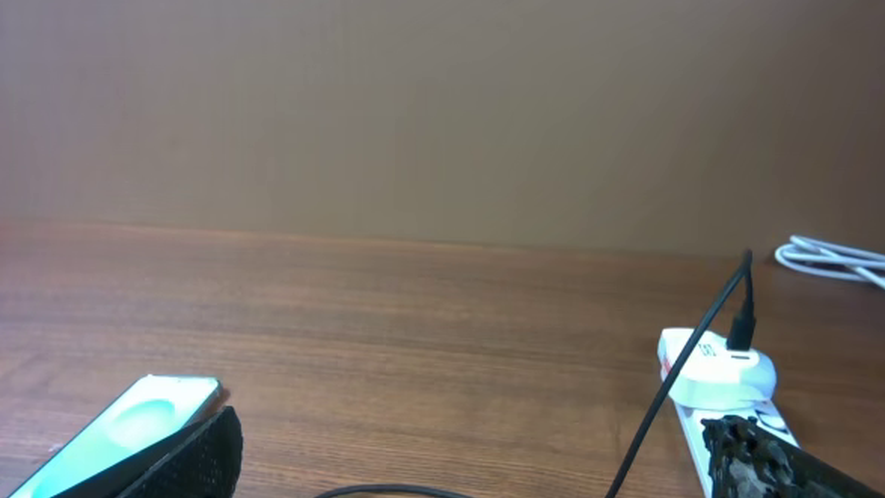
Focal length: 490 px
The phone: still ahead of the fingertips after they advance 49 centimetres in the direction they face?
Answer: No
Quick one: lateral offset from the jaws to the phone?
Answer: 23 centimetres to the left
